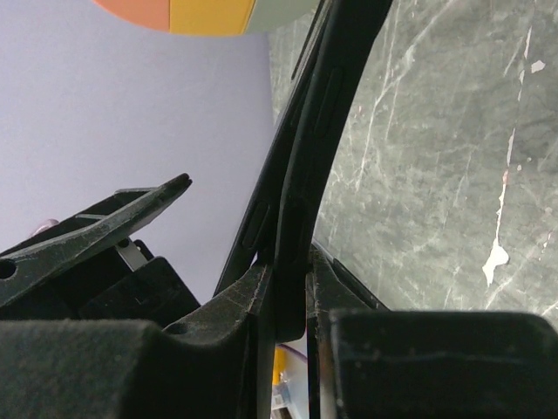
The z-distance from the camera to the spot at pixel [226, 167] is 718 millimetres.
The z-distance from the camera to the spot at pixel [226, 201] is 741 millimetres.
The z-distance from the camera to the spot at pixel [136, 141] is 656 millimetres.
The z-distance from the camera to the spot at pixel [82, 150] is 635 millimetres.
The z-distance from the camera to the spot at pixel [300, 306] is 123 millimetres.
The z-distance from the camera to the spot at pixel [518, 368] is 30 millimetres.
